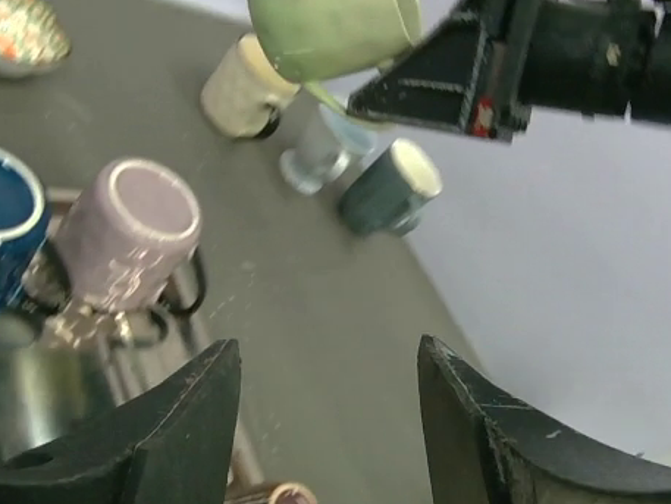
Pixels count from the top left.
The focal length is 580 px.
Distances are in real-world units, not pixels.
What is the direct line distance between the spot at (617, 423) and the spot at (127, 434)? A rough figure will do.
81 cm
Along the viewing direction, how far away is the spot at (127, 434)? A rough figure will do.
8 cm
Who is nearer to the camera, the spot at (617, 423) or the spot at (313, 357)?
the spot at (313, 357)
In this picture, how far from the camera is the spot at (128, 175)? A rough figure will do.
41 cm
Depth estimate for the spot at (542, 243), please. A rough figure will do.
79 cm
